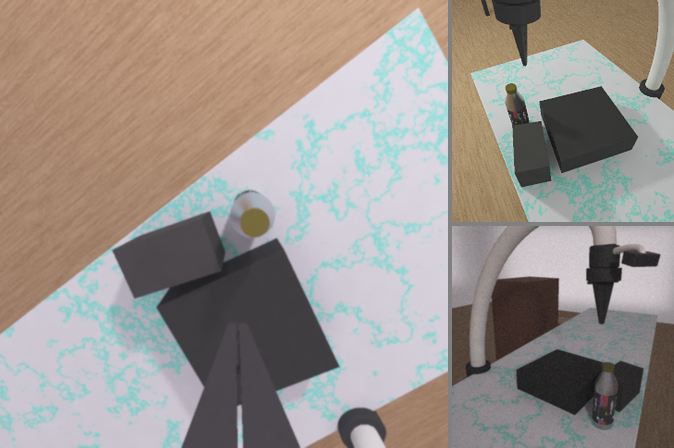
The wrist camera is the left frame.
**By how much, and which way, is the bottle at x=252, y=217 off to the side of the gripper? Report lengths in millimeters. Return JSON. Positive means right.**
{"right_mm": 16}

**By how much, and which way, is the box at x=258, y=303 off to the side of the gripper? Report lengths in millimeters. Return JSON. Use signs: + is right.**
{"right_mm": 35}

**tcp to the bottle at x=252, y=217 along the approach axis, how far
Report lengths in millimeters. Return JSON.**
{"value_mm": 86}

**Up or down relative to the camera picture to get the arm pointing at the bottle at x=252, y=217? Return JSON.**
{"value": "up"}

